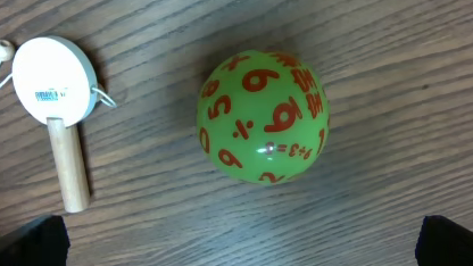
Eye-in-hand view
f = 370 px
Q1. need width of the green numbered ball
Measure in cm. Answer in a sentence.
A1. The span of the green numbered ball from edge to edge is 5.9 cm.

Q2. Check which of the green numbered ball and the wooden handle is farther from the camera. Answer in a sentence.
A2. Of the two, the green numbered ball and the wooden handle, the farther is the wooden handle.

